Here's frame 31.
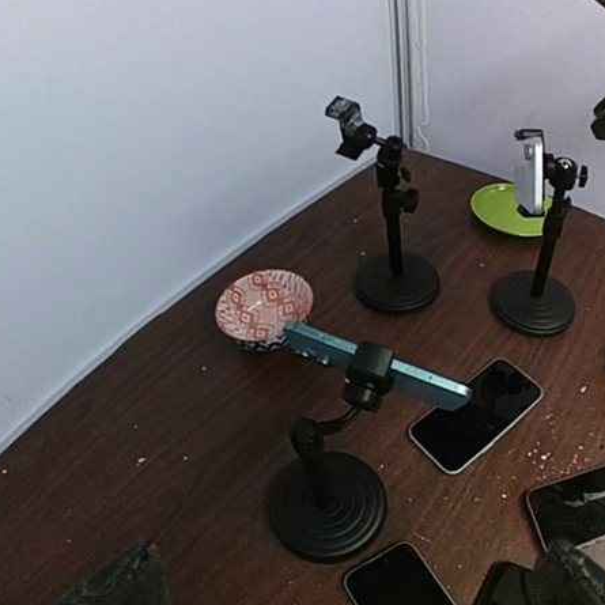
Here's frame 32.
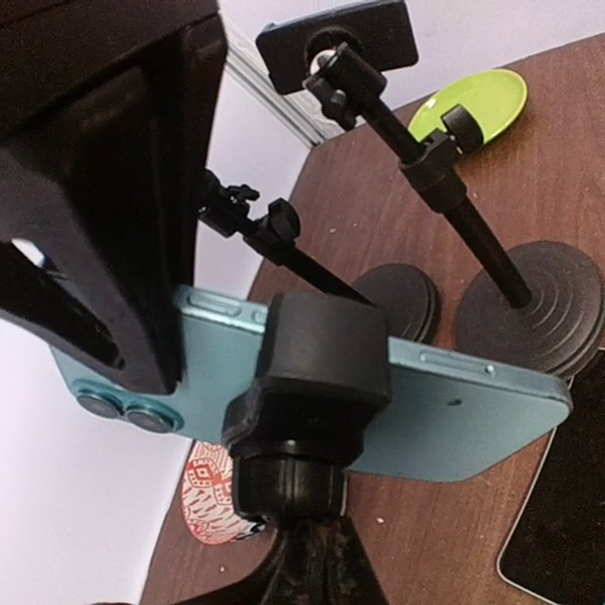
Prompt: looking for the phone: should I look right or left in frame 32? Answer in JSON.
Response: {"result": "right"}

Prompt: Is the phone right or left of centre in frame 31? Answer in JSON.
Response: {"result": "right"}

